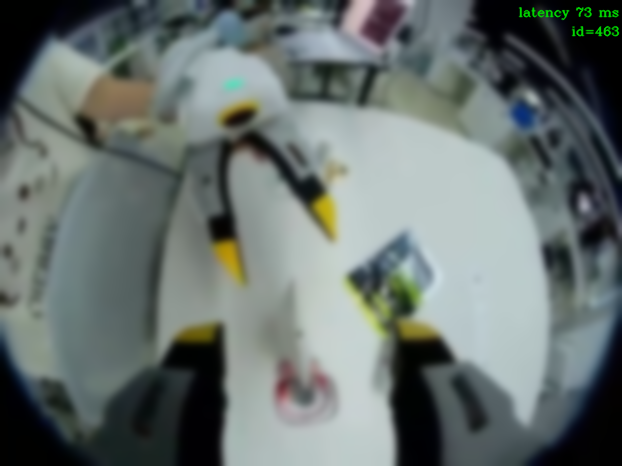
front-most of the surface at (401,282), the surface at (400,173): The surface at (401,282)
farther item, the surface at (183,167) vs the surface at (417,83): The surface at (417,83)
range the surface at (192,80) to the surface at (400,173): 16.4 inches
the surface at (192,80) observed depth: 3.1 inches
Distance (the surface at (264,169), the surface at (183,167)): 6.9 inches
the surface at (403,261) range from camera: 12.5 inches
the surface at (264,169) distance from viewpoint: 14.2 inches
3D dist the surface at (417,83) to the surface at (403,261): 136.8 inches
